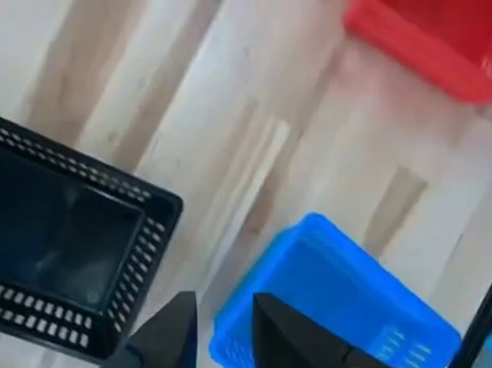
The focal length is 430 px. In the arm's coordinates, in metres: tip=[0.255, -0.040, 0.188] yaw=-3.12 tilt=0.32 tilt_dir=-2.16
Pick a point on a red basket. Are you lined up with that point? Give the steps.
Red basket: pixel (486, 45)
Spot straight below the gripper: (162, 249)
Error right in the image ≈ 0.271 m
Error up in the image ≈ 0.156 m
Image right, in the arm's axes = (cos(yaw), sin(yaw)) = (cos(-3.12), sin(-3.12)) = (-1.000, -0.022)
Image up, in the arm's axes = (-sin(yaw), cos(yaw)) = (0.022, -1.000)
Move = error right × image right + error up × image up = 0.271 × (-1.000, -0.022) + 0.156 × (0.022, -1.000) = (-0.268, -0.162) m
Target = tip + move = (0.255, -0.040) + (-0.268, -0.162) = (-0.013, -0.202) m
Length of the move = √((-0.268)² + (-0.162)²) = 0.313 m
Lined up (within 0.02 m)? 0.313 ≥ 0.02, so no
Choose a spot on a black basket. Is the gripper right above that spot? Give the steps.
Black basket: pixel (15, 237)
Spot straight below the gripper: (162, 249)
Error right in the image ≈ -0.097 m
Error up in the image ≈ 0.006 m
Image right, in the arm's axes = (cos(yaw), sin(yaw)) = (cos(-3.12), sin(-3.12)) = (-1.000, -0.022)
Image up, in the arm's axes = (-sin(yaw), cos(yaw)) = (0.022, -1.000)
Move = error right × image right + error up × image up = -0.097 × (-1.000, -0.022) + 0.006 × (0.022, -1.000) = (0.097, -0.004) m
Target = tip + move = (0.255, -0.040) + (0.097, -0.004) = (0.352, -0.044) m
Length of the move = √(0.097² + (-0.004)²) = 0.097 m
Lined up (within 0.02 m)? 0.097 ≥ 0.02, so no
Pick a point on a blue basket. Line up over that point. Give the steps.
Blue basket: pixel (313, 268)
Spot straight below the gripper: (162, 249)
Error right in the image ≈ 0.124 m
Error up in the image ≈ -0.023 m
Image right, in the arm's axes = (cos(yaw), sin(yaw)) = (cos(-3.12), sin(-3.12)) = (-1.000, -0.022)
Image up, in the arm's axes = (-sin(yaw), cos(yaw)) = (0.022, -1.000)
Move = error right × image right + error up × image up = 0.124 × (-1.000, -0.022) + (-0.023) × (0.022, -1.000) = (-0.125, 0.020) m
Target = tip + move = (0.255, -0.040) + (-0.125, 0.020) = (0.130, -0.020) m
Length of the move = √((-0.125)² + 0.020²) = 0.127 m
Lined up before moving (within 0.02 m)? 0.127 ≥ 0.02, so no
